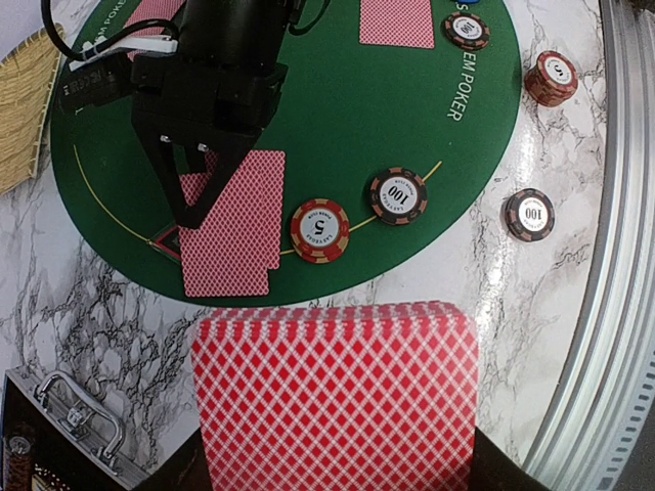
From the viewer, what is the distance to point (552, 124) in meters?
0.238

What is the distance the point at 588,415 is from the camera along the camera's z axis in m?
0.221

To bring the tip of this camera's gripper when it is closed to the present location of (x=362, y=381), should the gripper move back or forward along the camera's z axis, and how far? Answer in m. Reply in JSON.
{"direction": "back", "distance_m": 0.026}

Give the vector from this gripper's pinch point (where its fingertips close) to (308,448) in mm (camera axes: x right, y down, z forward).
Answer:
(-6, -11, -27)

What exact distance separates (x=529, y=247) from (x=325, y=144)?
17.3cm

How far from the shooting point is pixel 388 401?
0.066 meters

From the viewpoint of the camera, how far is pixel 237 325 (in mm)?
69

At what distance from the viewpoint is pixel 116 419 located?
24.2 centimetres

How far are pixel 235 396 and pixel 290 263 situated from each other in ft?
0.588

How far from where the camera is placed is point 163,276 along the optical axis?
9.90 inches

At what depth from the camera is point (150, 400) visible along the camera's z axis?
0.812 ft

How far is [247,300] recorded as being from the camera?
245mm

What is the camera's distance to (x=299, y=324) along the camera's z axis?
68mm

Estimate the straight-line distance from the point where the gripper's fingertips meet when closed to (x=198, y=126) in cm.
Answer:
14.0

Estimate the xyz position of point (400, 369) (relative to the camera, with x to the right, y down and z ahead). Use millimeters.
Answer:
(14, 24, 67)

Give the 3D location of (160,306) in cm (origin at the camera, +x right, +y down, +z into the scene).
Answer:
(-13.9, 4.3, 25.1)

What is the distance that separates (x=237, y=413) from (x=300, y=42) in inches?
11.21

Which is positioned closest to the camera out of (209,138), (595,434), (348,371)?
(348,371)

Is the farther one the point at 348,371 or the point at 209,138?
the point at 209,138

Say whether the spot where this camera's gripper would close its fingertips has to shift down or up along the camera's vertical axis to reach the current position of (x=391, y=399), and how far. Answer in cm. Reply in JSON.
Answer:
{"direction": "up", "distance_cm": 2.3}

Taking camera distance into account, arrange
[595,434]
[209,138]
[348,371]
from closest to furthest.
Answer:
[348,371]
[209,138]
[595,434]

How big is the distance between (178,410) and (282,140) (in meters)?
0.233

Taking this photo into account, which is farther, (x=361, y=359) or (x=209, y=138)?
(x=209, y=138)

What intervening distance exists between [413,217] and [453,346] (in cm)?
17.1

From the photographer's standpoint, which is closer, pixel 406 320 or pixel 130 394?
pixel 406 320

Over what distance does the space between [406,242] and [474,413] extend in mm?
179

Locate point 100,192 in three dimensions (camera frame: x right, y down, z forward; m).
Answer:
(-0.211, -0.054, 0.261)
